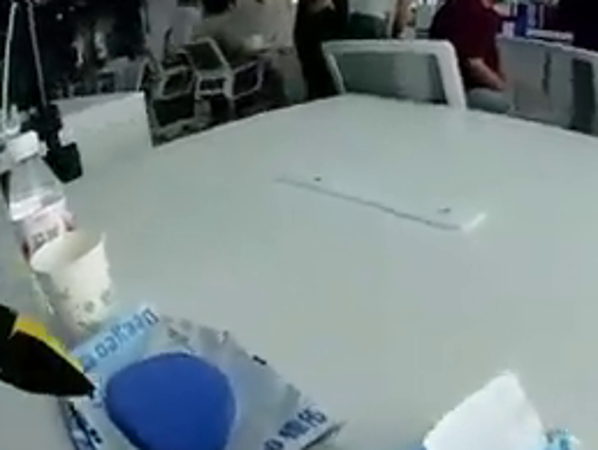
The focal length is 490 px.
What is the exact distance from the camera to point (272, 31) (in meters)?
4.489

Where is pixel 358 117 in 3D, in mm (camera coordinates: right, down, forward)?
(128, -253, 1115)

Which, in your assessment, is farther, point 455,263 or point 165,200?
point 165,200

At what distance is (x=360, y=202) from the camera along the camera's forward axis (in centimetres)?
62.9

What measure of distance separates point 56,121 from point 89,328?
86.0 cm

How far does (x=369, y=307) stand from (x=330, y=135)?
1.994 feet

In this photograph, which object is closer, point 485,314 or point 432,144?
point 485,314

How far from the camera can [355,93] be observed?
1415mm

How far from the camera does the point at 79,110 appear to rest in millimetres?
2341

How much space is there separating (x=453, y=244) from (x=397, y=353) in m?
0.193

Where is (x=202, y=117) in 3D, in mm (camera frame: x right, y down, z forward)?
(-874, -993, 4313)

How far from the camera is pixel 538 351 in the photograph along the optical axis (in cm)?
33.0

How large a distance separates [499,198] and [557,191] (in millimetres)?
100

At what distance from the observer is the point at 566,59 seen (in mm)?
1316

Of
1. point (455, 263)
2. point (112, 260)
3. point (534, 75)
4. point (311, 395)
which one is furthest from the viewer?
point (534, 75)

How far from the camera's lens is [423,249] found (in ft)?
1.627

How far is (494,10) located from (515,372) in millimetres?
2337

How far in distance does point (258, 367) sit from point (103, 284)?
0.160 metres

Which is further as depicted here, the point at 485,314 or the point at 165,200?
the point at 165,200

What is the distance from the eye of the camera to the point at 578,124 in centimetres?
133.6

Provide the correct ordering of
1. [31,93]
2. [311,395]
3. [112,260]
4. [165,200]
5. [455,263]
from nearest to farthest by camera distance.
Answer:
[311,395]
[455,263]
[112,260]
[165,200]
[31,93]

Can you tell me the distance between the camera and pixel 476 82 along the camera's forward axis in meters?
2.176

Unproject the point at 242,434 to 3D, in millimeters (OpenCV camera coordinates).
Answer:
(-37, 125, 278)
